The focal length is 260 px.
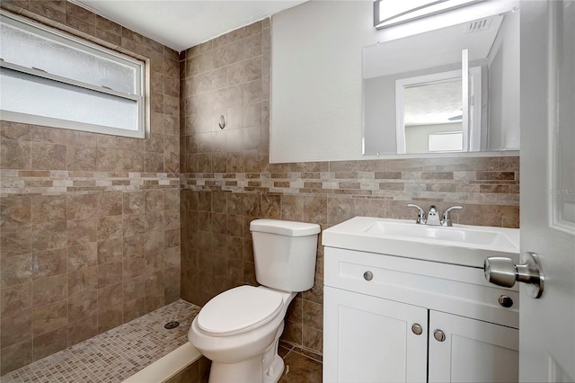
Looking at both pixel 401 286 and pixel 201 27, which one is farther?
pixel 201 27

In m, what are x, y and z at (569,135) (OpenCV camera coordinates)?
(0.38, -0.08, 0.36)

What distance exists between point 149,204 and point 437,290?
6.85 feet

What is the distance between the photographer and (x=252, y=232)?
64.4 inches

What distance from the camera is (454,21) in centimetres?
127

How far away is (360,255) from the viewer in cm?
102

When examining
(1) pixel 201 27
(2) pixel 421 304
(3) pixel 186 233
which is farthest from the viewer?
(3) pixel 186 233

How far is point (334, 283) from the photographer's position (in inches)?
42.3

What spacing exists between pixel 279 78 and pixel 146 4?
99 centimetres

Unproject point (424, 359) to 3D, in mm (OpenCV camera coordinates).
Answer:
(472, 577, 898)

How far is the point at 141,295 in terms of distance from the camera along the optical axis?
2092mm

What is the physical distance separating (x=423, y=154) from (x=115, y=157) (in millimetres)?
2072

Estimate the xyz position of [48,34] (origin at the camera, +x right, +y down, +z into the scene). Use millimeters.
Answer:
(-1533, -1008, 1676)

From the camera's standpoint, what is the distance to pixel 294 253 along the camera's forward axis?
151 cm

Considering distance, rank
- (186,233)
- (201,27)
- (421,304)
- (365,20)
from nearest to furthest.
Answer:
(421,304), (365,20), (201,27), (186,233)

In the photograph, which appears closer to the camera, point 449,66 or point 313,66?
point 449,66

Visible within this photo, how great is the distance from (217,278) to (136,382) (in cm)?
86

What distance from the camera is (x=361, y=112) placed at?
4.92 feet

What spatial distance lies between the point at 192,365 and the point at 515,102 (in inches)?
80.2

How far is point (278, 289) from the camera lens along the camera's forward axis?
155 centimetres

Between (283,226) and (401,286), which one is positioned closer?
(401,286)

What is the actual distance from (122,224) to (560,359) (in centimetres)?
230

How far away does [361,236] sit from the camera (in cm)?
101
